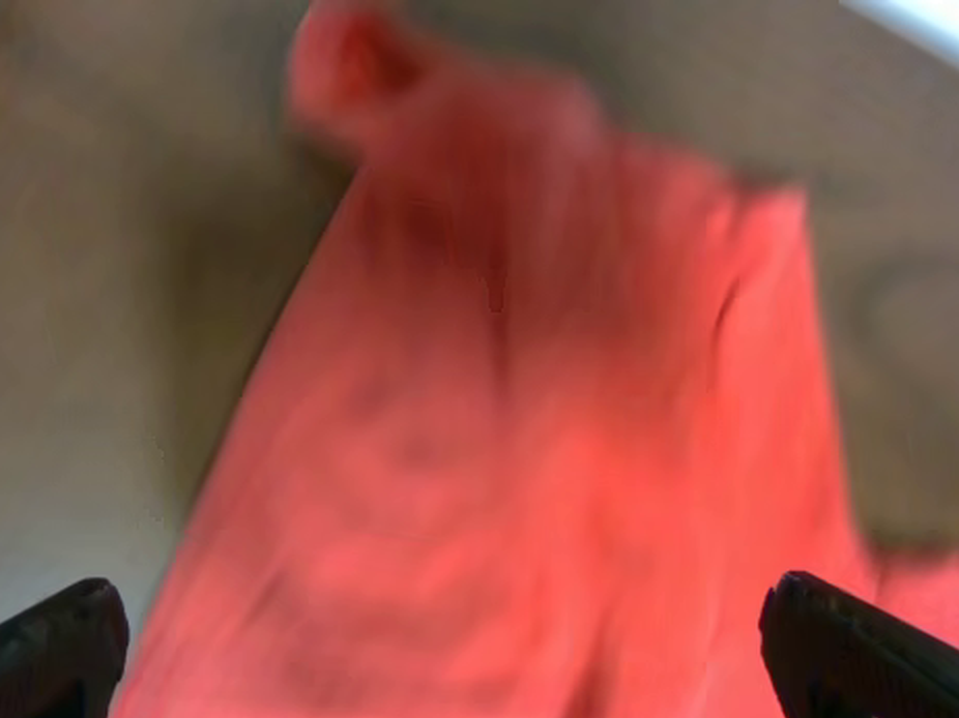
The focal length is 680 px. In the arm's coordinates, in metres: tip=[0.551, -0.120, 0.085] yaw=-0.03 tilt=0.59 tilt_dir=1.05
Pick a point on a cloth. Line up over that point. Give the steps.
Cloth: at (520, 493)
Going straight down, the gripper lands at: (341, 514)
Error right in the image ≈ 0.052 m
Error up in the image ≈ 0.005 m
Image right, in the arm's axes = (cos(yaw), sin(yaw)) = (cos(-0.03), sin(-0.03)) = (1.000, -0.030)
Image up, in the arm's axes = (-sin(yaw), cos(yaw)) = (0.030, 1.000)
Move = error right × image right + error up × image up = 0.052 × (1.000, -0.030) + 0.005 × (0.030, 1.000) = (0.052, 0.003) m
Goal = tip + move = (0.551, -0.120) + (0.052, 0.003) = (0.603, -0.117) m
Distance to move = √(0.052² + 0.003²) = 0.052 m
Lined up before the move (within 0.02 m)? 0.052 ≥ 0.02, so no
